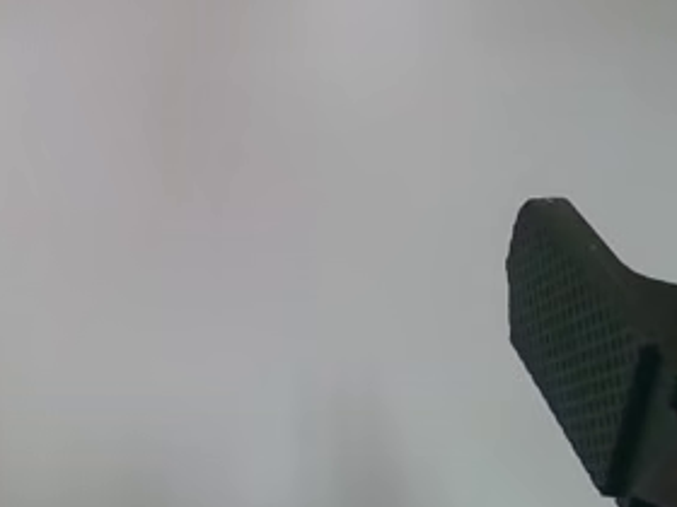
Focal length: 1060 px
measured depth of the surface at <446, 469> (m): 0.73
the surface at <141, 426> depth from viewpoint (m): 0.71
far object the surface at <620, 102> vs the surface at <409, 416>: surface at <620, 102>
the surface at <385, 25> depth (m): 0.85
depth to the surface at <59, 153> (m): 0.77
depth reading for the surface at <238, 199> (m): 0.78
